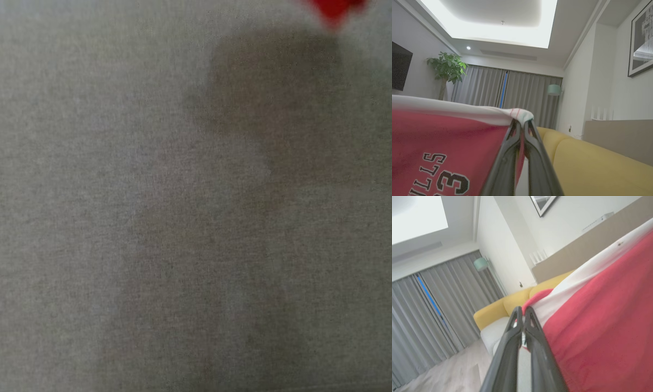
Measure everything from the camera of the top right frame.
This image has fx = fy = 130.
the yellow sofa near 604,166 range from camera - 0.51 metres
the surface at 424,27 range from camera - 2.67 metres
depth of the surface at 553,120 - 3.46 metres
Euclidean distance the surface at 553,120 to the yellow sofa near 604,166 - 3.00 metres
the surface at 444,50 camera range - 3.30 metres
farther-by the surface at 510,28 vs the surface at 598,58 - 1.00 metres
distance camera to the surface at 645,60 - 1.09 metres
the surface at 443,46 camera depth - 3.25 metres
